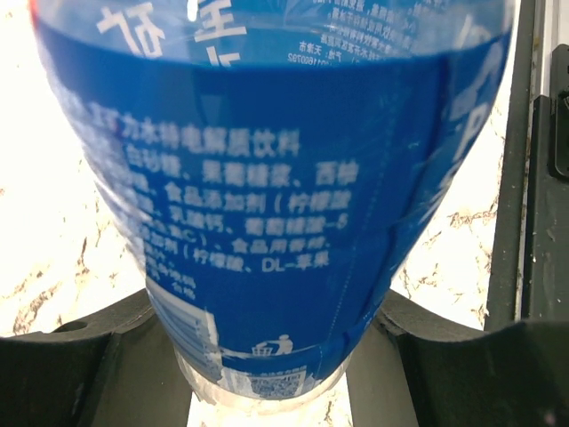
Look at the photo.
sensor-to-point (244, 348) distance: 67 mm
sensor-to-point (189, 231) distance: 50 mm
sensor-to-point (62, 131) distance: 282 mm
